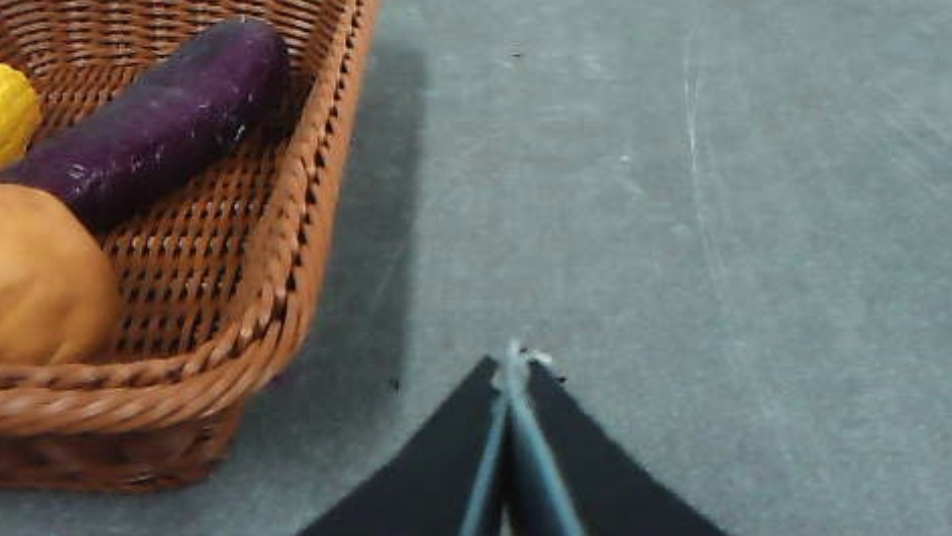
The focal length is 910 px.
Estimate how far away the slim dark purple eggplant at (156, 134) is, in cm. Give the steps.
True size ≈ 4.0 cm
Endpoints: (127, 90), (188, 180)
Apparent size = sqrt((188 - 127)^2 + (180 - 90)^2) = 109 px
Depth = focal length * true size / apparent size = 910 * 4.0 / 109 = 33.4 cm
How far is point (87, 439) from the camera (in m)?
0.220
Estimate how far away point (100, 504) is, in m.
0.248
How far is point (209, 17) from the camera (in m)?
0.418
